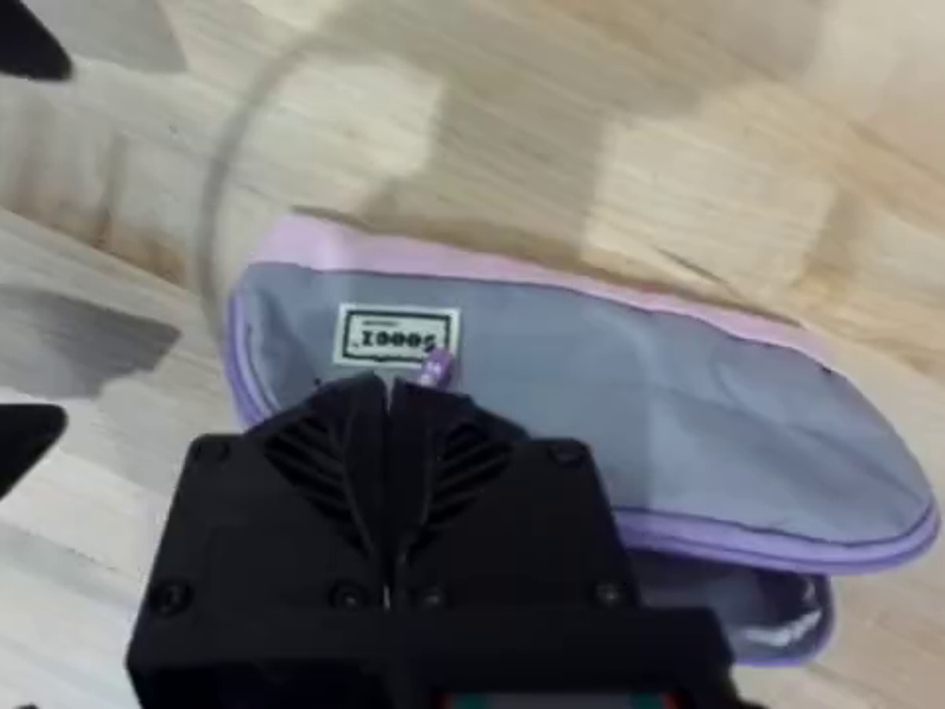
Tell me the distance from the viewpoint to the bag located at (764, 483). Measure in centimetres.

19.6 centimetres

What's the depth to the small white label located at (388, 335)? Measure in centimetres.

22.8 centimetres

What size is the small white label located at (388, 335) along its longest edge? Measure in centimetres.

3.9 centimetres

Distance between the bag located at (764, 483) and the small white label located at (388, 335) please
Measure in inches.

4.5 inches

